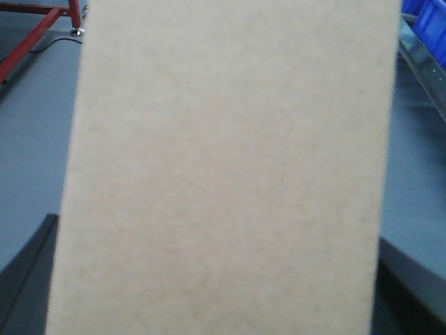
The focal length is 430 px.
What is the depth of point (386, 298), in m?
0.09
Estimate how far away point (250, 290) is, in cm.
7.3
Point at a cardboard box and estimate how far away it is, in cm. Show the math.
Location: (235, 146)
Edges: (73, 123), (387, 153)
Size in the image = √((387 - 73)² + (153 - 123)²) = 315 px
Actual size ≈ 5.5 cm
Distance from the camera = focal length × actual size / size in the image = 430 × 5.5 / 315 = 7.5 cm
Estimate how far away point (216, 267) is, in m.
0.07
